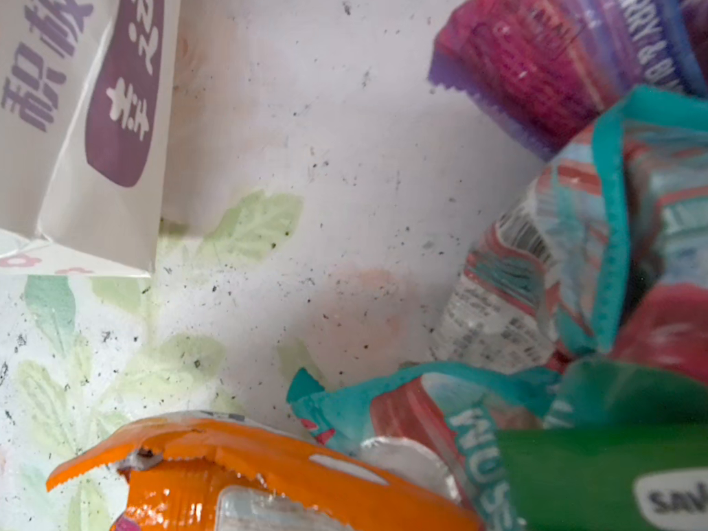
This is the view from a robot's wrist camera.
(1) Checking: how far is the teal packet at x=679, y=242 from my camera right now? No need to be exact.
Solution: Approx. 4 in.
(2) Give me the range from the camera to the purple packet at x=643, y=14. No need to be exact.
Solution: Approx. 5 in.
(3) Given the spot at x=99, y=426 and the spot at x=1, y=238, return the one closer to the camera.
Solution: The spot at x=1, y=238.
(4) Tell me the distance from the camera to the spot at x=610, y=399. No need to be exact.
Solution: Approx. 4 in.
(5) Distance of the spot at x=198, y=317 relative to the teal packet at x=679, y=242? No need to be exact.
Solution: Approx. 7 in.
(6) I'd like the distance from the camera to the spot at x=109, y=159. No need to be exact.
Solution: Approx. 6 in.
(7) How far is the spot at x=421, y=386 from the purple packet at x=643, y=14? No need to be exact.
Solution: Approx. 4 in.
